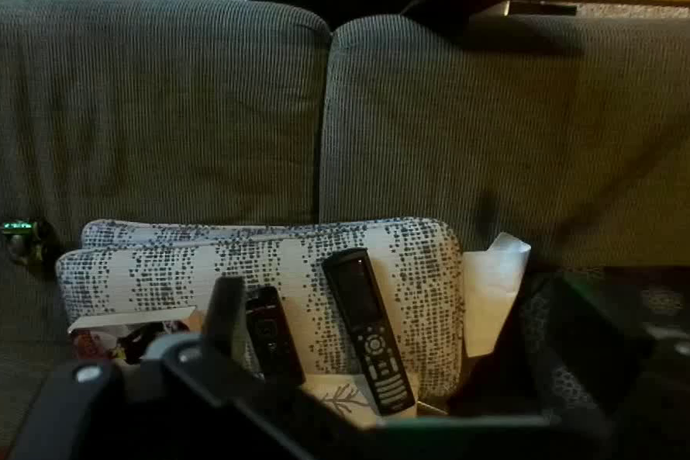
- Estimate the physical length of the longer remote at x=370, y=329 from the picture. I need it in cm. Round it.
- About 22 cm
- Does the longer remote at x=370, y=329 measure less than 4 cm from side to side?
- Nope
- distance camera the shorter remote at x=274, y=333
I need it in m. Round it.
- About 0.75 m
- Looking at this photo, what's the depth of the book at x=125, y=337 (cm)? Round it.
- About 77 cm
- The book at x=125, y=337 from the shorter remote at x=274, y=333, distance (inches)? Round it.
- About 8 in
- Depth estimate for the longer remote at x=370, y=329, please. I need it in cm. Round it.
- About 74 cm
